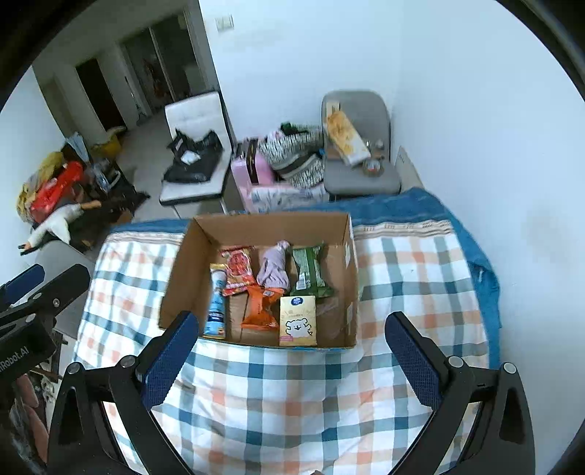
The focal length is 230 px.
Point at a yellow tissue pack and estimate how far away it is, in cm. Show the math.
Pixel: (298, 320)
Edge pixels: (279, 321), (316, 321)
Size in the image = 316 - 279 = 37 px
Physical size ≈ 6.2 cm
Distance from the camera = focal length * physical size / size in the image = 230 * 6.2 / 37 = 38.5 cm
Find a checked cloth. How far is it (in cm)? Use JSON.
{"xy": [410, 278], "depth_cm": 41.8}
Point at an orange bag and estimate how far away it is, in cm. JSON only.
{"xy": [261, 305], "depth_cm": 39.2}
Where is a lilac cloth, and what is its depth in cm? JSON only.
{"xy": [274, 269], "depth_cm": 43.0}
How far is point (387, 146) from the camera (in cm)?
111.0
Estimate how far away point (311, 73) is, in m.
0.919
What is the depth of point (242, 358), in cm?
38.0
